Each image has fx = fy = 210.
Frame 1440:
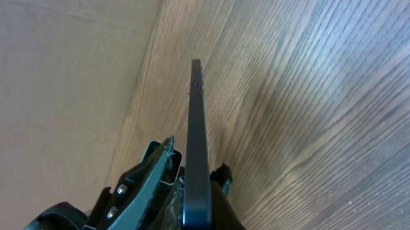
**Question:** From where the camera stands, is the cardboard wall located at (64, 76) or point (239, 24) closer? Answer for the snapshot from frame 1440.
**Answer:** Of the cardboard wall located at (64, 76) and point (239, 24), the lower depth value goes to point (239, 24).

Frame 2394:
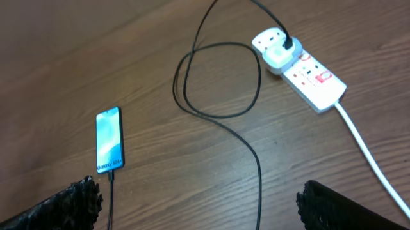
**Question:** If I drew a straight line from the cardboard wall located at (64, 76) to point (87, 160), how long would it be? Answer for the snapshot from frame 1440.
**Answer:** The straight-line distance between the cardboard wall located at (64, 76) and point (87, 160) is 27.9 cm.

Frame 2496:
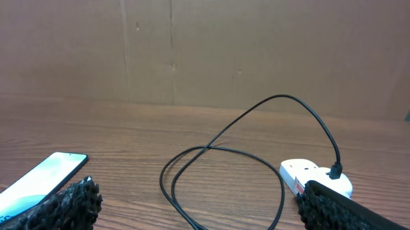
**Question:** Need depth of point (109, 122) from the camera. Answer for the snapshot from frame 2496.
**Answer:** Along the camera's viewing axis, point (109, 122) is 54.1 cm out.

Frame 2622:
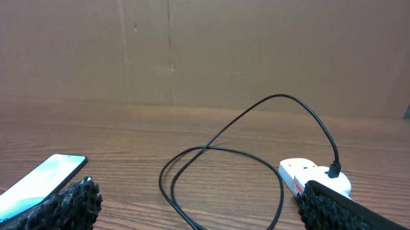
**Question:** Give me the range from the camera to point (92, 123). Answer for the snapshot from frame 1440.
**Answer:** The estimated depth of point (92, 123) from the camera is 49.6 cm.

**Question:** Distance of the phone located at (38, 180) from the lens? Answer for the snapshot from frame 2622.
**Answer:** Along the camera's viewing axis, the phone located at (38, 180) is 34.3 cm out.

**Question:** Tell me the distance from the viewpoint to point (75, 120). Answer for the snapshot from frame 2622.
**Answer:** Point (75, 120) lies at roughly 55.3 cm from the camera.

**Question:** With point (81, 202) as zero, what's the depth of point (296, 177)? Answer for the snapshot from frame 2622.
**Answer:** The front-to-back separation from point (81, 202) back to point (296, 177) is 21.9 cm.

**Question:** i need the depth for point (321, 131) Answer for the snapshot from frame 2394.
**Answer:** The camera is separated from point (321, 131) by 36.8 cm.

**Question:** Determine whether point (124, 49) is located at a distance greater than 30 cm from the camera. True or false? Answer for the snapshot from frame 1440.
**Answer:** true

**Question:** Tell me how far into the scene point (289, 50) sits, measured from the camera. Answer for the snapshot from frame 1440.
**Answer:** The estimated depth of point (289, 50) from the camera is 28.9 cm.

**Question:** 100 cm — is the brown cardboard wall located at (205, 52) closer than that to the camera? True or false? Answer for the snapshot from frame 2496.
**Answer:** true

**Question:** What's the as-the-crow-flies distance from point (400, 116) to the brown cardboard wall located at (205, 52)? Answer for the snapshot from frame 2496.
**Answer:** The estimated distance from the brown cardboard wall located at (205, 52) to point (400, 116) is 57.2 cm.

